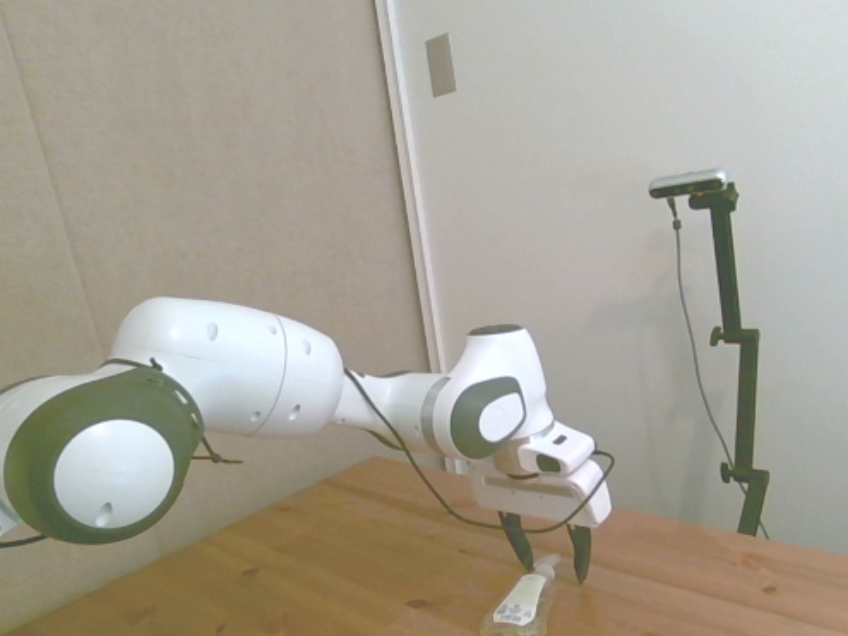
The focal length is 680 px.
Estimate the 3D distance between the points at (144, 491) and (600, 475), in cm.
52.0
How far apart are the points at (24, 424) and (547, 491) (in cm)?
56.8
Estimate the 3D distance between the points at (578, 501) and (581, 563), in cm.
10.0
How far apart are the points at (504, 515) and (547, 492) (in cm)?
10.2
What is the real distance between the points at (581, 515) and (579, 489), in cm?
4.2
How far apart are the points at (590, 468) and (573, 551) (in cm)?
12.4
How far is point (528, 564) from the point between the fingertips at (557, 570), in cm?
4.2
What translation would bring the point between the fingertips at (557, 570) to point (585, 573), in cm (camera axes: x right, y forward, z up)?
3.0, -3.8, 0.6
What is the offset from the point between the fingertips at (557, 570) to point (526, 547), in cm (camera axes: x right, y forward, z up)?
-4.0, 1.6, 2.6
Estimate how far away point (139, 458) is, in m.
0.424
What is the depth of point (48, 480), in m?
0.397
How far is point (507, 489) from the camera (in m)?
0.876
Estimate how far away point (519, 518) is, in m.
0.909
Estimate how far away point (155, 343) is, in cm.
49.4
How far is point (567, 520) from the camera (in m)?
0.828
